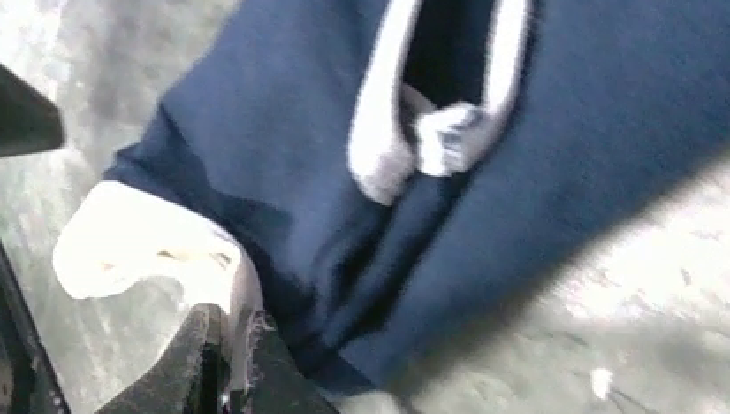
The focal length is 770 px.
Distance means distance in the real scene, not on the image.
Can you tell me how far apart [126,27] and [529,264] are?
0.608 feet

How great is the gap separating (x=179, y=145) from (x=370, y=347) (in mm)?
66

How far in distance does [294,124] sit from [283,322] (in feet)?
0.130

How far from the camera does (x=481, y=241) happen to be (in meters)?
0.117

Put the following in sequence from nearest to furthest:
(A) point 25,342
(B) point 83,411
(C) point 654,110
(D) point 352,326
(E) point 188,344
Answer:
1. (C) point 654,110
2. (E) point 188,344
3. (D) point 352,326
4. (B) point 83,411
5. (A) point 25,342

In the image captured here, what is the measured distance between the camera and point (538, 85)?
0.106 m

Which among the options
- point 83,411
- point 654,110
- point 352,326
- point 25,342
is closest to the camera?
point 654,110

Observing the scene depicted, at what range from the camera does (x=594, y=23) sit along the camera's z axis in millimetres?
100

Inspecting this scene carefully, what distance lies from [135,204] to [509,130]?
9.4 cm

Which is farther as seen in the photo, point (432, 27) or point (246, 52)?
point (246, 52)

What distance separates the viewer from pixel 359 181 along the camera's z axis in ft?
0.383

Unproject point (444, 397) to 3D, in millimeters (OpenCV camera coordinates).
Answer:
(14, 33, 137)

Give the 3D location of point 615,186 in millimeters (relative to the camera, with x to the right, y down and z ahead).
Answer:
(32, -3, 104)

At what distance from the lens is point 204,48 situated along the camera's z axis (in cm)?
20.9

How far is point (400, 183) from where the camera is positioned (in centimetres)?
11.9

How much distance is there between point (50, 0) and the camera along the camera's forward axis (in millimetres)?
322

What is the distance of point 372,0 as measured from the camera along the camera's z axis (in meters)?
0.132

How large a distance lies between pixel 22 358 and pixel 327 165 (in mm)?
258

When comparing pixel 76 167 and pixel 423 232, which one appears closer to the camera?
pixel 423 232

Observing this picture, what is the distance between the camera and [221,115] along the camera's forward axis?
157 millimetres

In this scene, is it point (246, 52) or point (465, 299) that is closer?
point (465, 299)

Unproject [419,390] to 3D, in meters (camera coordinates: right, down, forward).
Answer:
(0.010, 0.033, 0.141)
